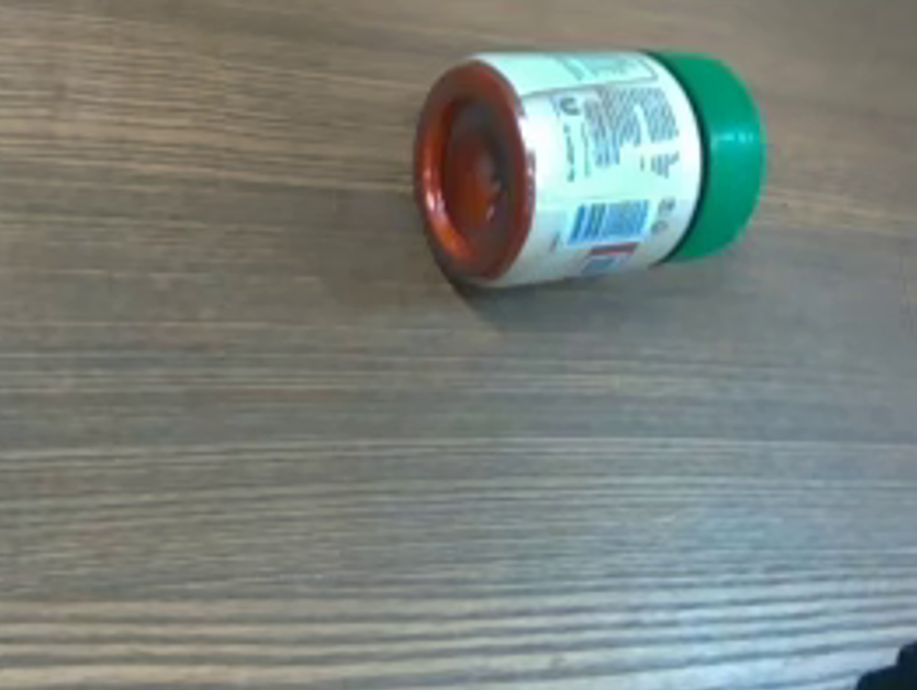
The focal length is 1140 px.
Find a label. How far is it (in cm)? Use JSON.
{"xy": [607, 120], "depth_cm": 30.6}
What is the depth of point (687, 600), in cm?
34.2
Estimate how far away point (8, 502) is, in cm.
28.1
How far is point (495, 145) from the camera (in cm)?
31.4
